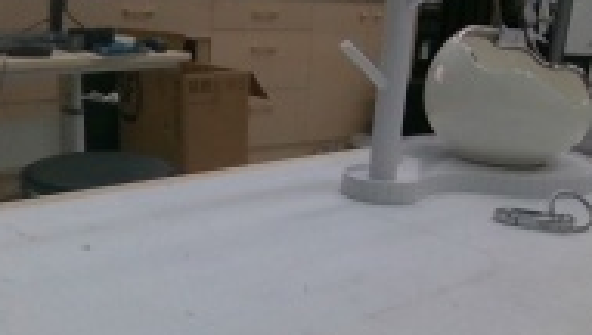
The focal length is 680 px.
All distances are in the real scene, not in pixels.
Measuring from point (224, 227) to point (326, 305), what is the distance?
143 mm

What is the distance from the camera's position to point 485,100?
0.585 m

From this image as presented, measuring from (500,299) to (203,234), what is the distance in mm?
192

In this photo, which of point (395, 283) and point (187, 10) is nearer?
point (395, 283)

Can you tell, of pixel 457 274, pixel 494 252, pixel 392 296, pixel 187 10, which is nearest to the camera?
pixel 392 296

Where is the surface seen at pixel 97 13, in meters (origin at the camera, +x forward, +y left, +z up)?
(2.309, 0.688, 0.529)

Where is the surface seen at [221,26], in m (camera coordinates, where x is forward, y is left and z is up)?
(2.703, 0.302, 0.552)

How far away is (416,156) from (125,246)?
31.4cm

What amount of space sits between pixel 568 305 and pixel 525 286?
0.029 meters

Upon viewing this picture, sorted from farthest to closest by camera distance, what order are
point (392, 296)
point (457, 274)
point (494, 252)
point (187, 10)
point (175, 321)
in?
point (187, 10) → point (494, 252) → point (457, 274) → point (392, 296) → point (175, 321)

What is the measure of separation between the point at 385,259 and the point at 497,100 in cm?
20.9

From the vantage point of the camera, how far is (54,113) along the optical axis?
1.938m

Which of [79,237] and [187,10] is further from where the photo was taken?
[187,10]

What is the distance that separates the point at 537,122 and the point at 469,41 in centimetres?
9.1

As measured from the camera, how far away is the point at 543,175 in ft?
1.931

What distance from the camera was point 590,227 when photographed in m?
0.545

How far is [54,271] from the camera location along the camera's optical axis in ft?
1.198

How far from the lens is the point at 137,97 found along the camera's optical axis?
2201mm

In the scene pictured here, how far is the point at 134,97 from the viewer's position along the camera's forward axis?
7.242 feet

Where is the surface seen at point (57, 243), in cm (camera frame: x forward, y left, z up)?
(41.1, 15.2, -4.8)

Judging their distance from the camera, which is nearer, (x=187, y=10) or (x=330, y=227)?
(x=330, y=227)

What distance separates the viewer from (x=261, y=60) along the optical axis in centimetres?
287.2

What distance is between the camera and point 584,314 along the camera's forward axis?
1.233 ft
